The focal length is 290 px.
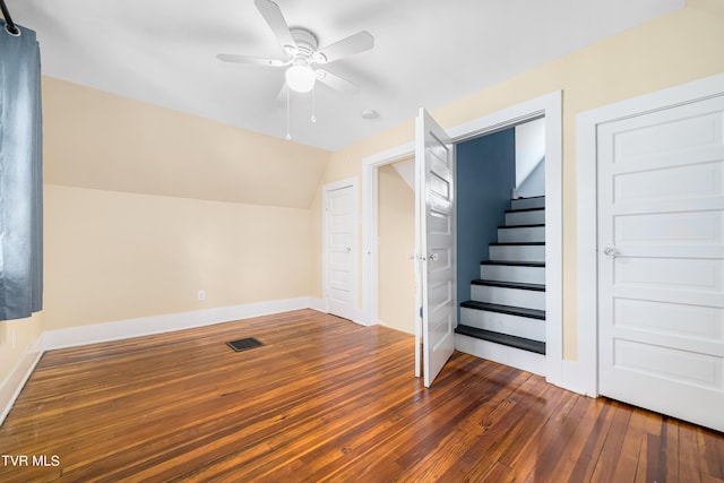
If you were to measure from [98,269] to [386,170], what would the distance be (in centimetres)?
343

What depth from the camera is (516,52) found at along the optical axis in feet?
6.81

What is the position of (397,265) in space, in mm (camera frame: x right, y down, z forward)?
(468, 312, 3863)

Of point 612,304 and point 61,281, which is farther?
point 61,281

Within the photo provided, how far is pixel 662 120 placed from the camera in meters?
1.73

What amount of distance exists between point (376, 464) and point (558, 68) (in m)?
2.76

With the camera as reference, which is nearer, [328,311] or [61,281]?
[61,281]

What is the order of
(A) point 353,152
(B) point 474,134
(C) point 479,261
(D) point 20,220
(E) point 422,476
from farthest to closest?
1. (A) point 353,152
2. (C) point 479,261
3. (B) point 474,134
4. (D) point 20,220
5. (E) point 422,476

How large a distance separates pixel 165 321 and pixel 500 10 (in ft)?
13.9

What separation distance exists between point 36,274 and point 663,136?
4.01 m

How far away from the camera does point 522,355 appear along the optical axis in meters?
2.37

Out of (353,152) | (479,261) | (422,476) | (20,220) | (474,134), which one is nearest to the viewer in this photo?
(422,476)

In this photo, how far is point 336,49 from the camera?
5.75ft

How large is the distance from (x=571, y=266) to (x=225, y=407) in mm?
2501

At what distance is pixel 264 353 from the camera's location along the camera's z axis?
2.78 m

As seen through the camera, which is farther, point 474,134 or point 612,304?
point 474,134

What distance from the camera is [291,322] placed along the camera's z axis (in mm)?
3814

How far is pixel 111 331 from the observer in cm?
313

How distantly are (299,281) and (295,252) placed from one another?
0.45 meters

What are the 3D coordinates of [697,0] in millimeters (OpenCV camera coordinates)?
(1779, -1278, 1562)

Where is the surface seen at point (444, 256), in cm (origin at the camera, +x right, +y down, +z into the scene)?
(72, 13, 258)

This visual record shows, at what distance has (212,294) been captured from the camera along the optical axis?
12.5 feet

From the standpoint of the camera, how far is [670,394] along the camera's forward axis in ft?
5.63
